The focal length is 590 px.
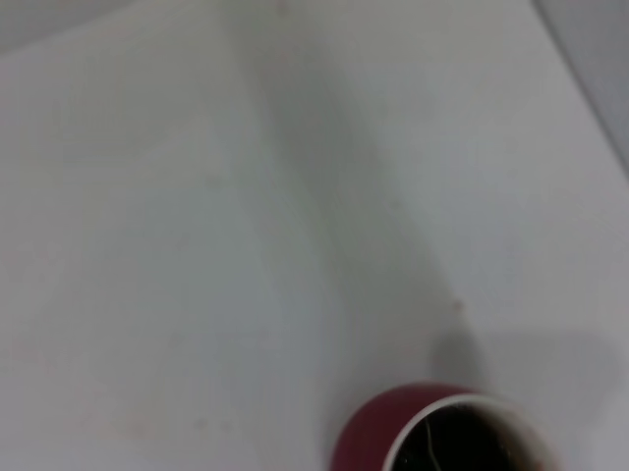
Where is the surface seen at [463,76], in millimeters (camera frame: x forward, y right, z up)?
(387, 92, 104)

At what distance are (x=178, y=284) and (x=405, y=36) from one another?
214 mm

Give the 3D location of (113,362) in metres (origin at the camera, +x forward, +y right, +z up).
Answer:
(0.300, -0.104, -0.063)

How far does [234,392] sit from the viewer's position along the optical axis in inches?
12.05

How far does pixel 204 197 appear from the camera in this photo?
332 millimetres

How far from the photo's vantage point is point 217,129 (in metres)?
0.345

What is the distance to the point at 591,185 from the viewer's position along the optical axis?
0.383 meters

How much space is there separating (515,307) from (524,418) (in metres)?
0.062

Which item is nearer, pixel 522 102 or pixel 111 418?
pixel 111 418

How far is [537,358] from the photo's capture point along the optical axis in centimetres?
34.5

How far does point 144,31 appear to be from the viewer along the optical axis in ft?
1.160

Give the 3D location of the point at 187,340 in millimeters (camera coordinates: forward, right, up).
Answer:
(309, -69, -54)

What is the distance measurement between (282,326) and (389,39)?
19.8 cm

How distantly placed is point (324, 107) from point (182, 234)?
11.6cm

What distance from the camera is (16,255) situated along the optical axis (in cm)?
30.5

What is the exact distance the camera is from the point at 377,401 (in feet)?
1.017

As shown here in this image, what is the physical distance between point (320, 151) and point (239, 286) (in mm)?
95

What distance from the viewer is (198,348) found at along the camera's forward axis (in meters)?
0.309

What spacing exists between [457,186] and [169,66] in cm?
18.6
